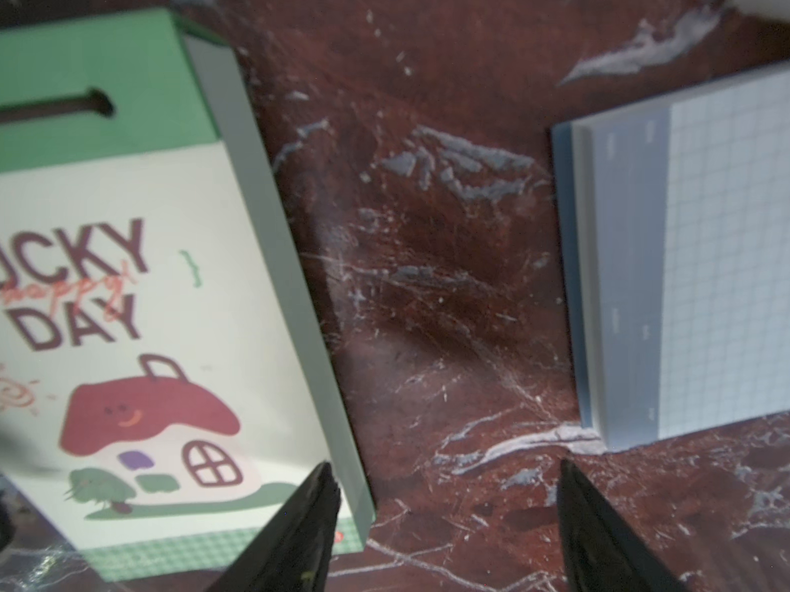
Fingertips to the green binding strip at (120, 53): how far?
109mm
